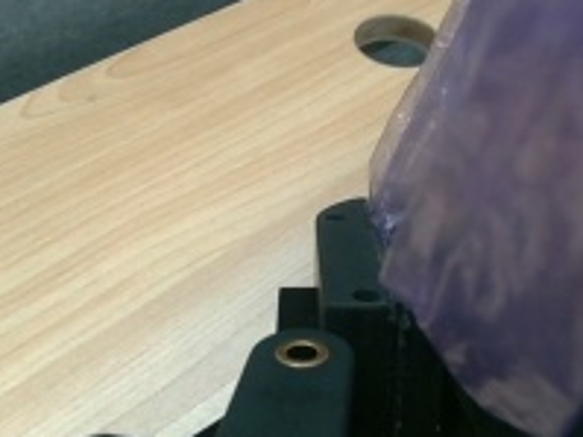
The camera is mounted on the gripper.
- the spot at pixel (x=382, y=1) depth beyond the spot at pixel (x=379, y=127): 7.5 cm
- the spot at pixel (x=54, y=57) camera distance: 140.6 cm
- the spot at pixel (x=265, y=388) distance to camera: 6.8 cm
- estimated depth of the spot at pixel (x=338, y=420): 6.3 cm
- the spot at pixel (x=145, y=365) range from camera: 22.8 cm
